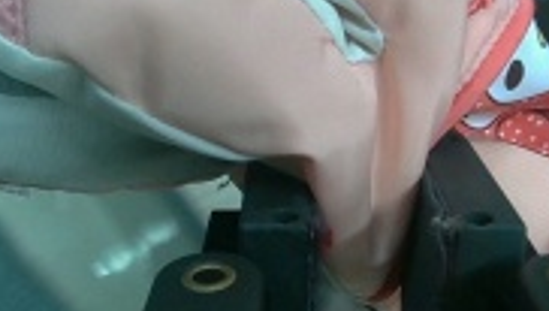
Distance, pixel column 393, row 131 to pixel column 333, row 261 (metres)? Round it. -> Around 0.02 metres.
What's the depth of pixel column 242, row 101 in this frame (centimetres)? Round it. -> Roughly 7 centimetres from the viewpoint.
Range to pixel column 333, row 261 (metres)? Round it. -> Estimated at 0.09 metres.
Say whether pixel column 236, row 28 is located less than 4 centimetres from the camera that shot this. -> no
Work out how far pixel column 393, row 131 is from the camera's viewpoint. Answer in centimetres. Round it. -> 8 centimetres, roughly.
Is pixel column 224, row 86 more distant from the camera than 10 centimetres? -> no
